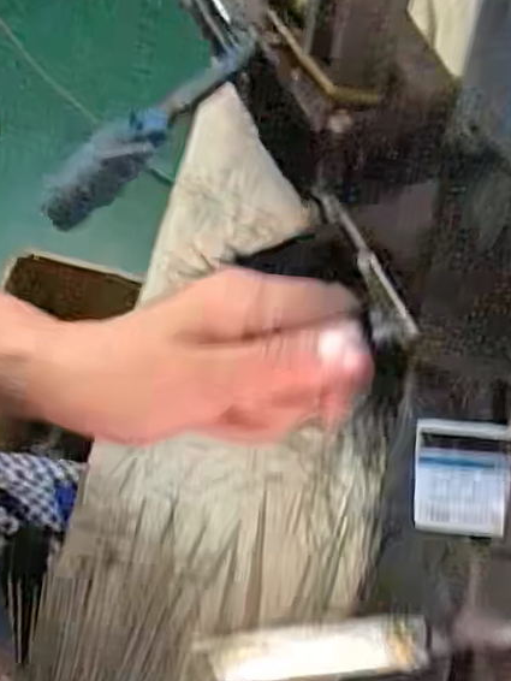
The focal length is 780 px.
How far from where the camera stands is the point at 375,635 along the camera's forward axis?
0.883ft

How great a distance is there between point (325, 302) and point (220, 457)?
17.3 cm

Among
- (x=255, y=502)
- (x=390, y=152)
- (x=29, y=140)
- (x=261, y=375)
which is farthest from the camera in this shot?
(x=29, y=140)

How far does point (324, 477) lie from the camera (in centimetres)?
42.0

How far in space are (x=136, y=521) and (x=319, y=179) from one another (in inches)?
8.02

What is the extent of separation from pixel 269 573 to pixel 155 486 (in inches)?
3.08

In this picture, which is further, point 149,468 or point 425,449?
point 149,468

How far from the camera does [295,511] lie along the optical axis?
41.8 centimetres

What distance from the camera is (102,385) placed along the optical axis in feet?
0.94

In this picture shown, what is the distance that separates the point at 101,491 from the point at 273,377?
0.19m

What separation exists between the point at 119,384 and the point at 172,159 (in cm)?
16.8

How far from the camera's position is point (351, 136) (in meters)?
0.37

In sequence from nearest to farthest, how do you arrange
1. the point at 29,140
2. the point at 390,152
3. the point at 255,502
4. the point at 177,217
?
the point at 390,152 → the point at 255,502 → the point at 177,217 → the point at 29,140

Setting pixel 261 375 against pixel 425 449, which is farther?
pixel 425 449

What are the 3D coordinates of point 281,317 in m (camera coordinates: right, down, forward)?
(0.009, -0.008, 0.280)

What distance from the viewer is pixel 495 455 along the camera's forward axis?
38.3 cm

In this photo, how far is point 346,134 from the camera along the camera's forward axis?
367mm

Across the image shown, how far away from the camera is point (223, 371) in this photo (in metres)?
0.27

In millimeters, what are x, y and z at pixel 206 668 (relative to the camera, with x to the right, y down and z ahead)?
(-19, 126, 288)

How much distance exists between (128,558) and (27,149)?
1128 millimetres

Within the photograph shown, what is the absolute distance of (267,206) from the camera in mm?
515

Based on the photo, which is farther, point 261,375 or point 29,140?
point 29,140

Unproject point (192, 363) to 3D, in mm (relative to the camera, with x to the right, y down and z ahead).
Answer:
(-22, 8, 273)
